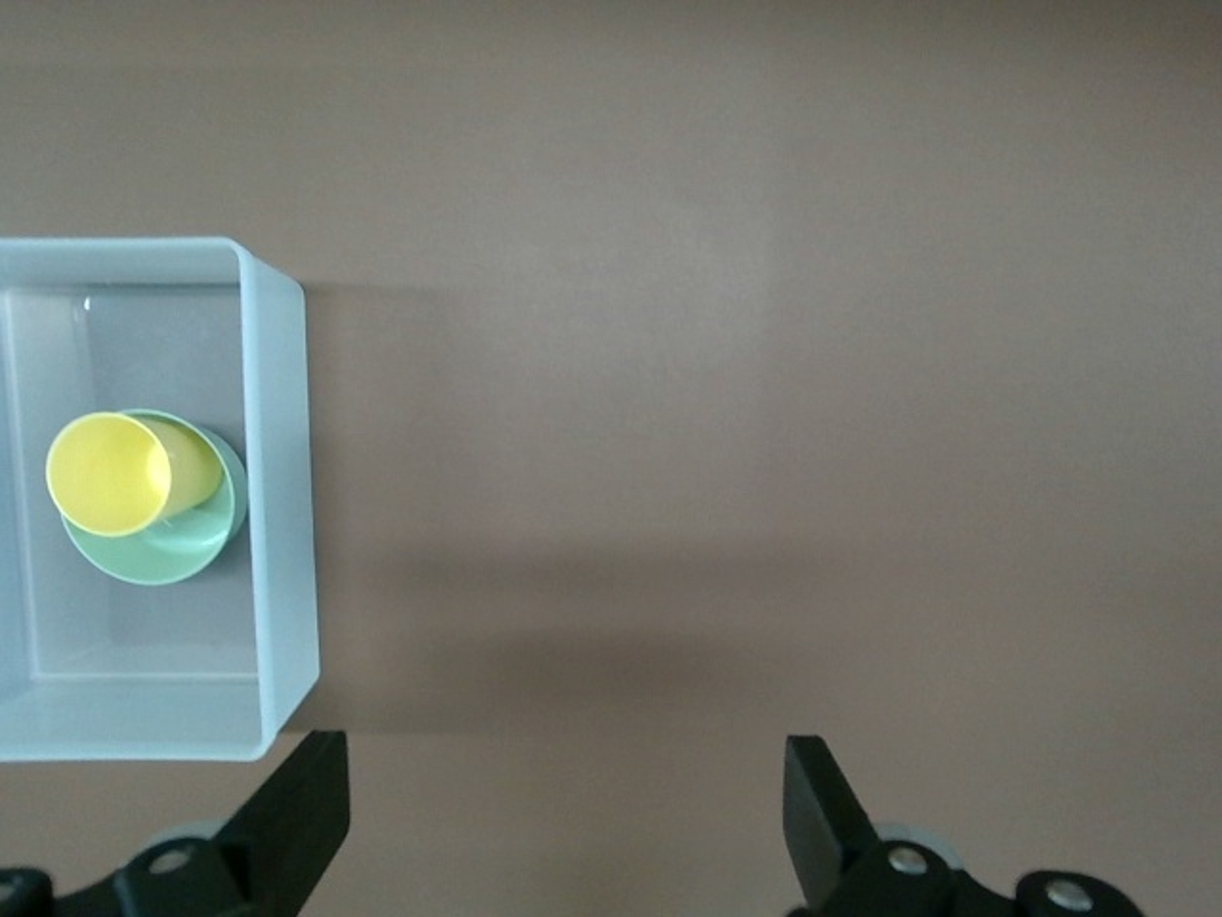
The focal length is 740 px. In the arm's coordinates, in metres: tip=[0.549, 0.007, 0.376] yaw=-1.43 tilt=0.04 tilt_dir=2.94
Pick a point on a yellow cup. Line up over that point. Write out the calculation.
Yellow cup: pixel (125, 472)
Where the gripper would land: (610, 486)
Offset right in the image ≈ -0.312 m
Offset up in the image ≈ 0.025 m
Image right, in the arm's axes = (cos(yaw), sin(yaw)) = (cos(-1.43), sin(-1.43)) = (0.140, -0.990)
Image up, in the arm's axes = (-sin(yaw), cos(yaw)) = (0.990, 0.140)
Move = offset right * image right + offset up * image up = -0.312 * (0.140, -0.990) + 0.025 * (0.990, 0.140) = (-0.019, 0.312) m
Target = tip + move = (0.549, 0.007) + (-0.019, 0.312) = (0.530, 0.319) m
Length of the move = sqrt((-0.019)^2 + 0.312^2) = 0.313 m
Lined up before moving (within 0.02 m)? 0.313 >= 0.02, so no
